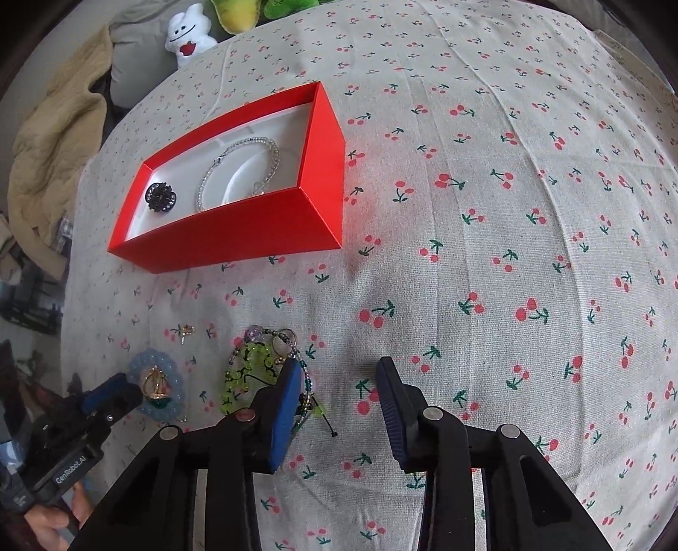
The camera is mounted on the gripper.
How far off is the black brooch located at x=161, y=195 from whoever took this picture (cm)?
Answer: ~15.7 cm
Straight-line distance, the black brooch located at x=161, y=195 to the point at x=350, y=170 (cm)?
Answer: ~13.9 cm
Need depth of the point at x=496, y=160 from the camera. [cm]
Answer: ~13.4 cm
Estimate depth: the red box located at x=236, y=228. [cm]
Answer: ~12.7 cm
